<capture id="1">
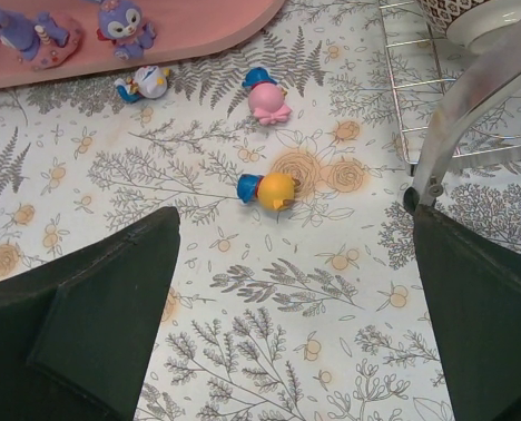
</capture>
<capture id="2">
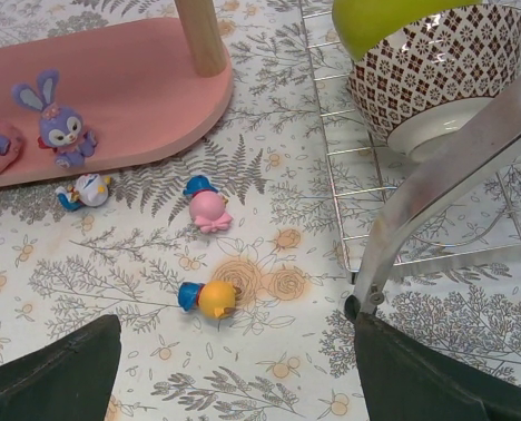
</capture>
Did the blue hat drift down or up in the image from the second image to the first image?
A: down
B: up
B
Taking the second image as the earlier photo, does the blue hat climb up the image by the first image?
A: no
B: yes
B
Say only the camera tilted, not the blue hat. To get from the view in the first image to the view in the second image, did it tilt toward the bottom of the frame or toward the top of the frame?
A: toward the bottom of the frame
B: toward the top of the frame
B
